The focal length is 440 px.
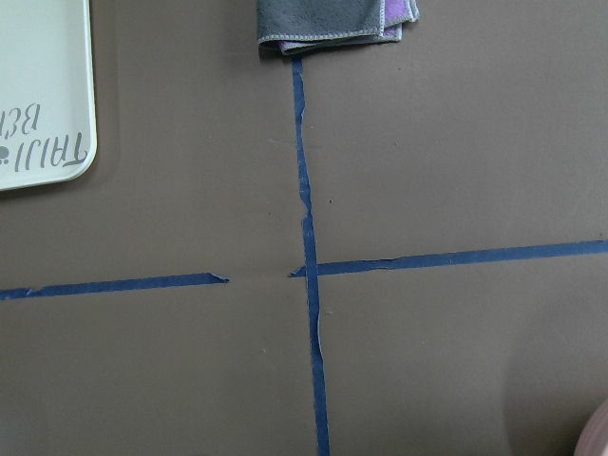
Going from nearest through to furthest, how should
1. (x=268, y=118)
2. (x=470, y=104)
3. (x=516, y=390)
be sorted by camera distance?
(x=516, y=390)
(x=470, y=104)
(x=268, y=118)

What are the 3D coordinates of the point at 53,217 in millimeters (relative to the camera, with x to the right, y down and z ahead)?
(-242, -9, 422)

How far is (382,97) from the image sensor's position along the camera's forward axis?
15.14 inches

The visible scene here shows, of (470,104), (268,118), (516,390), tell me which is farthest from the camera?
(268,118)

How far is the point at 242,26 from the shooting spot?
1.354ft

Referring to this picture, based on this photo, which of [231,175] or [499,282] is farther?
[231,175]

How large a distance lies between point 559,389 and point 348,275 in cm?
18.4

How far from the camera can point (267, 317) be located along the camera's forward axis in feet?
1.246

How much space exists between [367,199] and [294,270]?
0.088 m

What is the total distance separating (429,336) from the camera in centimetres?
35.7

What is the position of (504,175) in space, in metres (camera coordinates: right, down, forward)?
(0.164, -0.042, 0.361)

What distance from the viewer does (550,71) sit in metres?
0.364

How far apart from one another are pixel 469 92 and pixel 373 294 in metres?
0.190

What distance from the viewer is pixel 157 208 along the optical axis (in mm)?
406

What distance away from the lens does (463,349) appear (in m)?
0.352

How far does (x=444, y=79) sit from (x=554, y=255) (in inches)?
6.74

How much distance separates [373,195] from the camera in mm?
377

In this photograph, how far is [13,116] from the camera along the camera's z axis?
439 millimetres

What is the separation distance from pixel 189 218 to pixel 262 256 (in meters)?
0.077

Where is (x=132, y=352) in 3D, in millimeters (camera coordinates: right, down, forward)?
(-156, 114, 396)

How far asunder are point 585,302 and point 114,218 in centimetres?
40.9

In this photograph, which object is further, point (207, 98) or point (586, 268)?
point (207, 98)

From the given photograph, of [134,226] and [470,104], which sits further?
[134,226]
